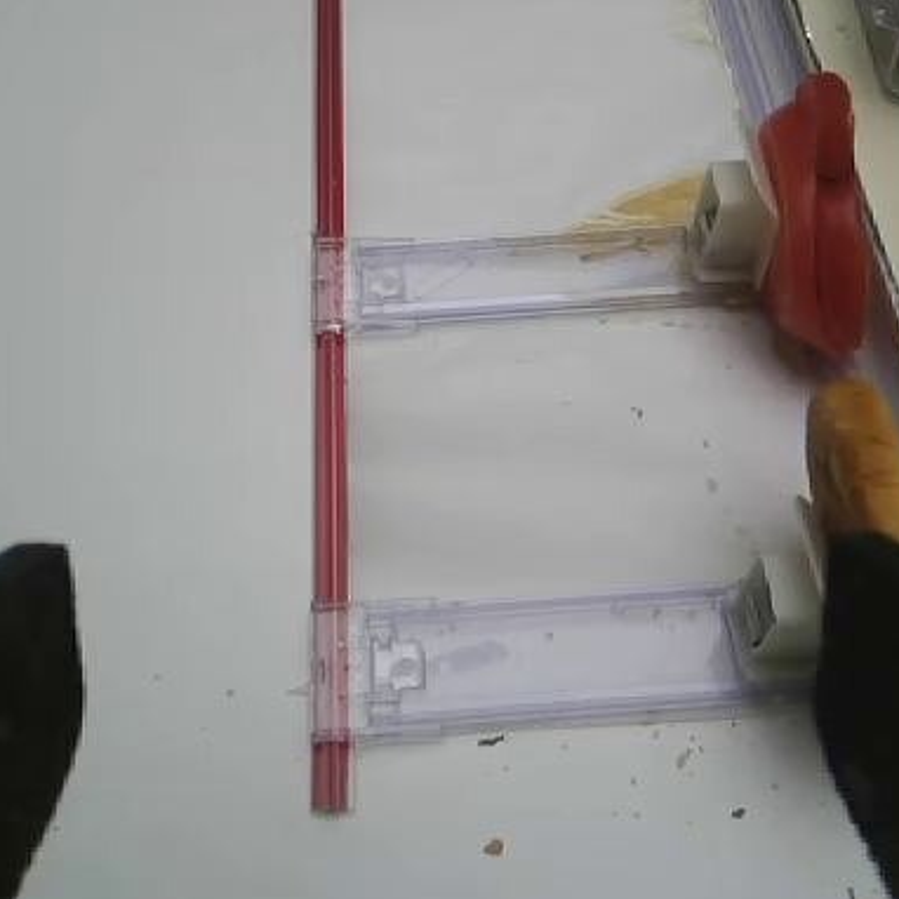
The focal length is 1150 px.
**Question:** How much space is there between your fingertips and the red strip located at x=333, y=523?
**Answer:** 234 millimeters

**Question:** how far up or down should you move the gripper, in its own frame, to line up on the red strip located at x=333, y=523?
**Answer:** down by 106 millimeters

